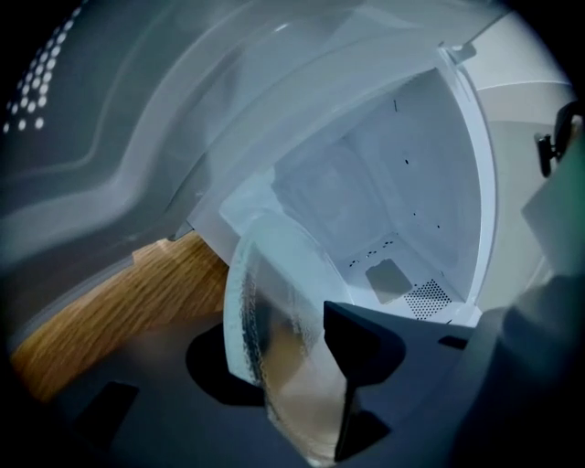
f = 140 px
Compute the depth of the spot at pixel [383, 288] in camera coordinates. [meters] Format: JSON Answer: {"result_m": 0.232}
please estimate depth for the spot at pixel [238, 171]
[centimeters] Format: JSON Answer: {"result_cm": 6.4}
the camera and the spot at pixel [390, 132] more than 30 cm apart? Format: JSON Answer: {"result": false}
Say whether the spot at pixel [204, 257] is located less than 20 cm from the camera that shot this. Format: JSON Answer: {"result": true}
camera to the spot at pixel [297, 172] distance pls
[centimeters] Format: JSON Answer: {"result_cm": 28.4}
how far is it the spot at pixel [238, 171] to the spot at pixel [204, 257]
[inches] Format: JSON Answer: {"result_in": 3.1}
